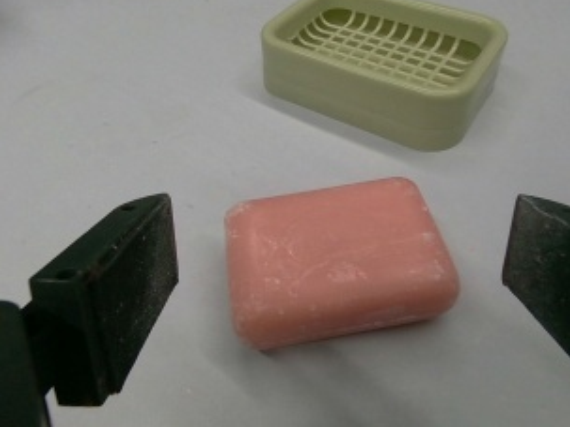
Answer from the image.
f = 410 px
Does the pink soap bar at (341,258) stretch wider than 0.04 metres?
yes
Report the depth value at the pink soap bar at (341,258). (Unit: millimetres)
137 millimetres
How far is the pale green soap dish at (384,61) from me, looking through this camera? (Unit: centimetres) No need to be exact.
23 centimetres
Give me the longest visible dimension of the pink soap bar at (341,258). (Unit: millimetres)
75 millimetres
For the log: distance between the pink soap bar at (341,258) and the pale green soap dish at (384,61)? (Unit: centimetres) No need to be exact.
14 centimetres
